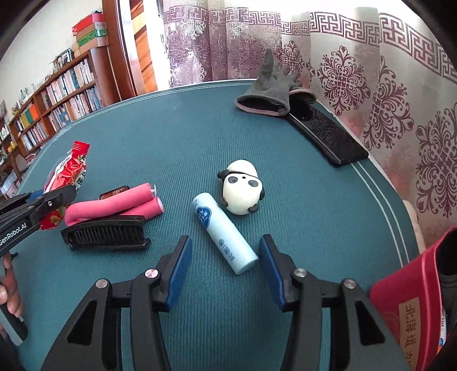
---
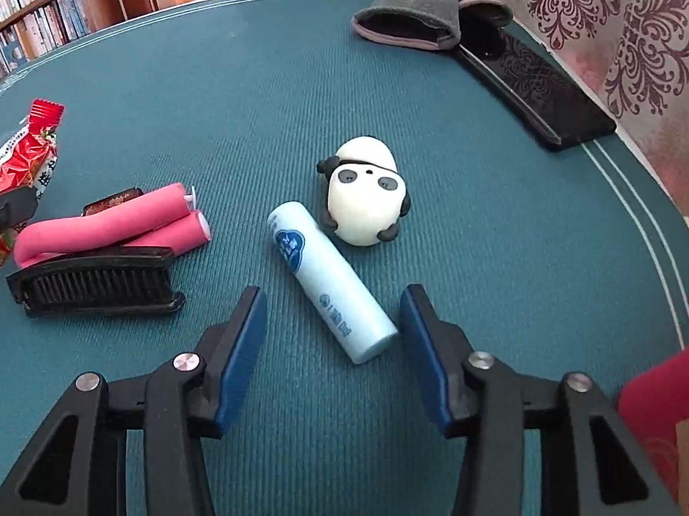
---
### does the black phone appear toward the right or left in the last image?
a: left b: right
b

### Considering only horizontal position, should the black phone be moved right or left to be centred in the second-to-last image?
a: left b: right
a

